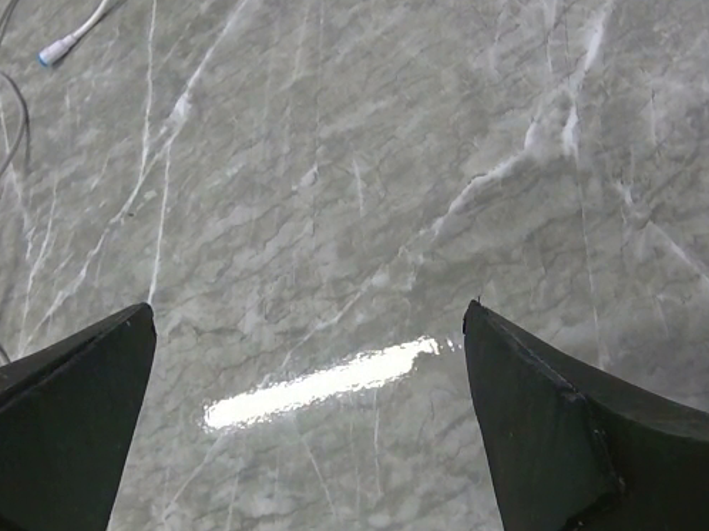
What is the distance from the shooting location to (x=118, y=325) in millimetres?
125

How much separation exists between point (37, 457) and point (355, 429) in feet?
0.568

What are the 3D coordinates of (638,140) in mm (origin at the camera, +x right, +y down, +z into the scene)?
(112, -50, 224)

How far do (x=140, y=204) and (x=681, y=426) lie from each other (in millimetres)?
309

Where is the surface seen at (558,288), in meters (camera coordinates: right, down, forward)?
(0.081, 0.009, 0.226)

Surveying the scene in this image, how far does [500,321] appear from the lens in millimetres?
134

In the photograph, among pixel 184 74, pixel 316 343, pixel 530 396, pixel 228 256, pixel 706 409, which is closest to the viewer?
pixel 530 396

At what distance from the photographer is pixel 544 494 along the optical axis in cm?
9.7

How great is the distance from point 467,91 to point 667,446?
0.218 metres

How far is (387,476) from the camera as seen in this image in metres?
0.240

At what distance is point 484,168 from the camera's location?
247 millimetres

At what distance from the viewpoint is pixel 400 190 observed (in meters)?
0.261

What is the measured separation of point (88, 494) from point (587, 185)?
204mm

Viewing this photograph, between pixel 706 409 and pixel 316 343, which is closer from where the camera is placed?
pixel 706 409

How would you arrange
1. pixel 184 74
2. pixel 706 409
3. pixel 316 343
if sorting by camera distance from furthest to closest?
pixel 184 74, pixel 316 343, pixel 706 409

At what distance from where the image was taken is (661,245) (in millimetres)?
215

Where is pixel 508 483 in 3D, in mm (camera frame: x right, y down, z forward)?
(31, 44, 116)

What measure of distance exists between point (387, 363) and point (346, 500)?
6.2cm

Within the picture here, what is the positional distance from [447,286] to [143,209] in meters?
0.189

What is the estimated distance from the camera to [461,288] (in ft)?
0.792

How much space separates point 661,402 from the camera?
88mm

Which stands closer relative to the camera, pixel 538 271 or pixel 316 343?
pixel 538 271
